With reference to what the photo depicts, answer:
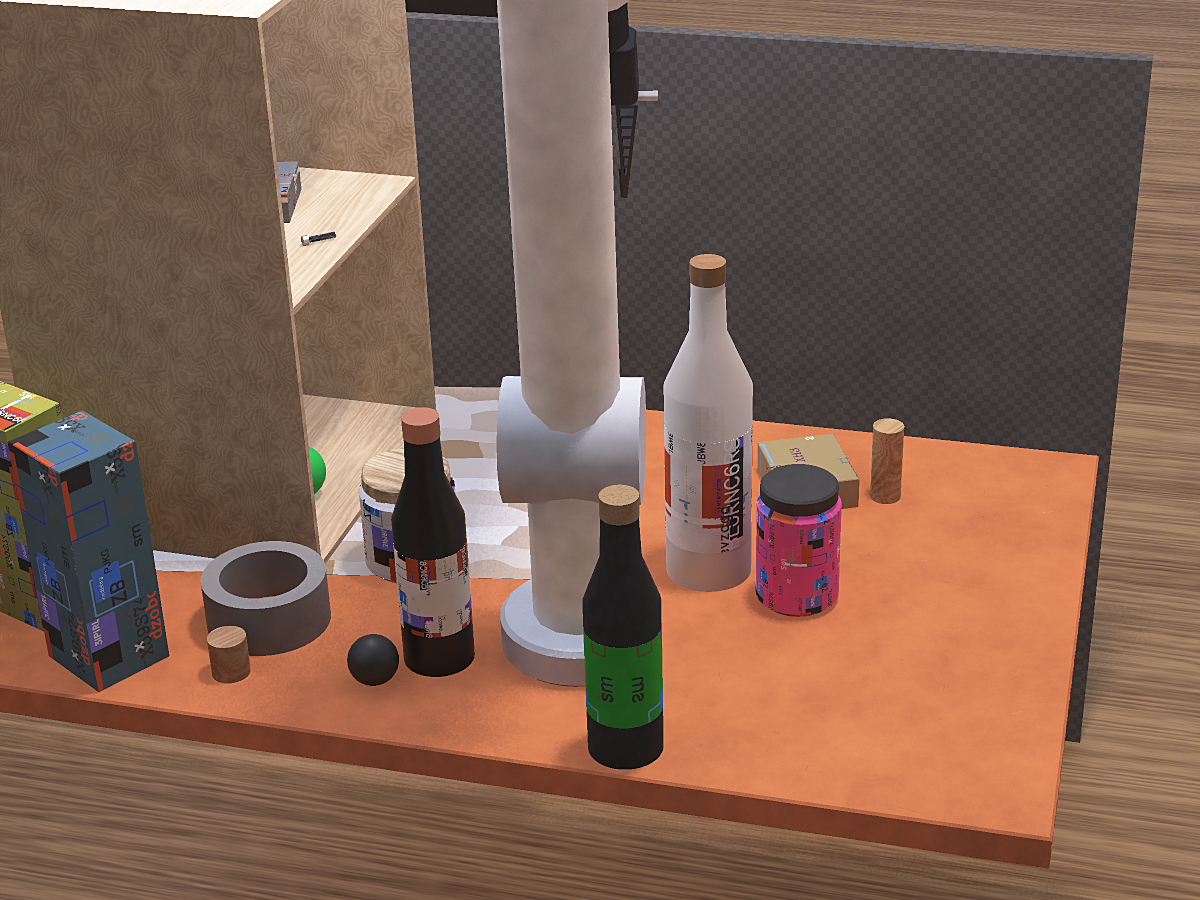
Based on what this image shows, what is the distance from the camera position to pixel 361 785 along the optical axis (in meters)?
2.589

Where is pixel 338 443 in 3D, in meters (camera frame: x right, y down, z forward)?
(-0.260, -0.006, 2.078)

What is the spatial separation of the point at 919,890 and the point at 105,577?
3.646 ft

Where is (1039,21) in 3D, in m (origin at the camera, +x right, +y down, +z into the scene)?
(1.068, -1.042, 5.080)

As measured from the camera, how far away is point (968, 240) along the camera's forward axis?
233.4 centimetres

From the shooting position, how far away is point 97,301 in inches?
71.09

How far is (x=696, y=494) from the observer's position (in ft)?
5.883

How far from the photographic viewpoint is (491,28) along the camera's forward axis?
7.742ft

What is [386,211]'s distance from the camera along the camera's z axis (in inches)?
76.61

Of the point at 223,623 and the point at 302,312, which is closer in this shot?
the point at 223,623

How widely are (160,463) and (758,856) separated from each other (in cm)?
94.3

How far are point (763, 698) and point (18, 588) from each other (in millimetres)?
650

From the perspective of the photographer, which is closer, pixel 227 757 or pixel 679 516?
pixel 679 516

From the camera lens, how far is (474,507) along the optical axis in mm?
1976

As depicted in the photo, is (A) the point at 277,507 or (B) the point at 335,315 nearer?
(A) the point at 277,507

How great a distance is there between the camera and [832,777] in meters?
1.611

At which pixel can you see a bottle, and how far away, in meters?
[708,444], 1.767 meters

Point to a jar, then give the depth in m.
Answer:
[798,540], 1.757 m

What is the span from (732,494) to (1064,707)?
1.086 ft
